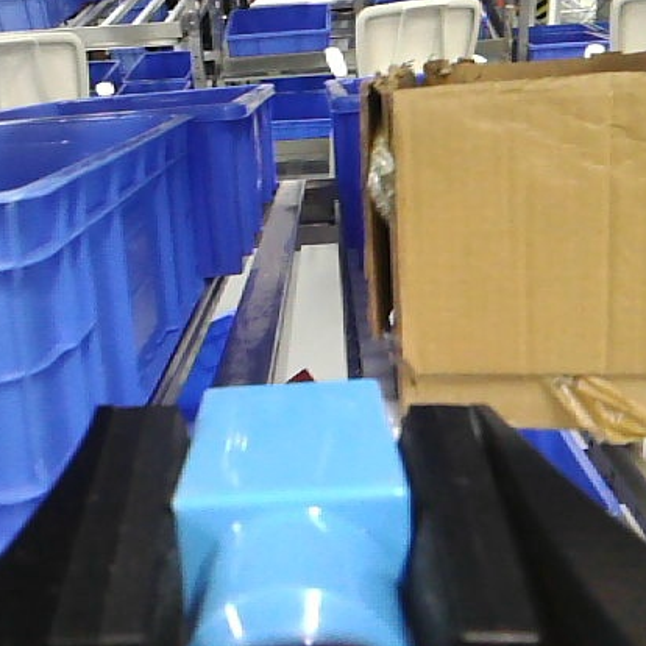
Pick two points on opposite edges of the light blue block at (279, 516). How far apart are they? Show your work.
Real size ≈ 2.7 cm
Opposite edges: (177, 516), (409, 516)
Apparent size = 409 - 177 = 232 px
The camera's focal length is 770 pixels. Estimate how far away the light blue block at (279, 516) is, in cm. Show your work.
Distance = focal length × real size / apparent size = 770 × 2.7 / 232 = 9.0 cm
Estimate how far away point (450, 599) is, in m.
0.075
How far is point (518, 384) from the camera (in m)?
0.425
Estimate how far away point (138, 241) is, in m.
0.501
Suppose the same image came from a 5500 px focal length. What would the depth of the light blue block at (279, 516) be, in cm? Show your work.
Distance = focal length × real size / apparent size = 5500 × 2.7 / 232 = 64.0 cm
